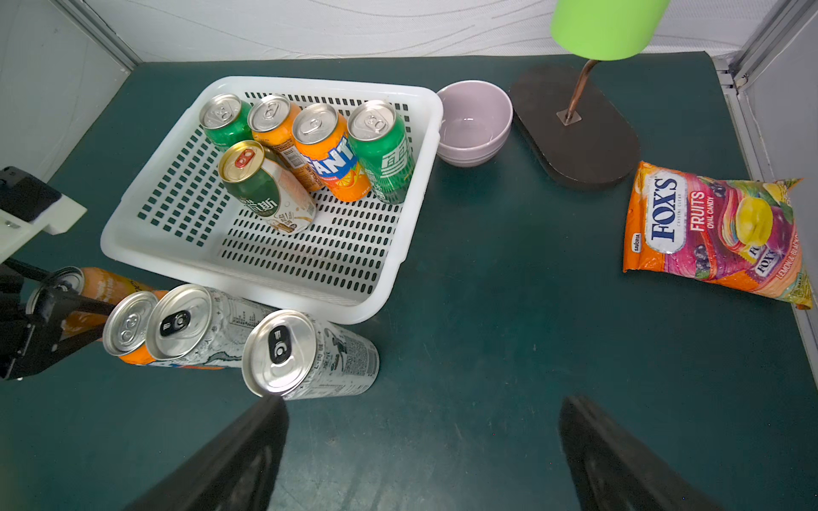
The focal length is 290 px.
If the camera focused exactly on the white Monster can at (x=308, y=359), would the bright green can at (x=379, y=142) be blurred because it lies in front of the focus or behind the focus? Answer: behind the focus
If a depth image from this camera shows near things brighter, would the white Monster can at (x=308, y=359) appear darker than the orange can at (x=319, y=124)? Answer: no
